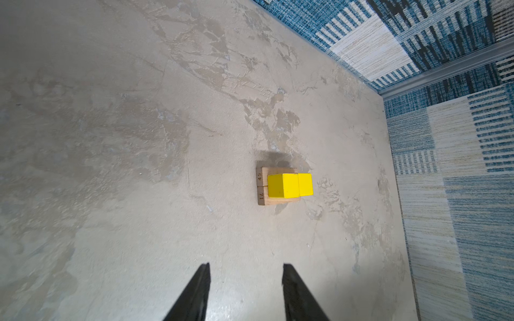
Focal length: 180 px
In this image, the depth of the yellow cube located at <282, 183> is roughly 23.1 centimeters.
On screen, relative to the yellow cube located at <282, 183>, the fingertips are lower.
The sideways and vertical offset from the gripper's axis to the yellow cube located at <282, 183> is 4.8 centimeters to the right and 4.6 centimeters down.
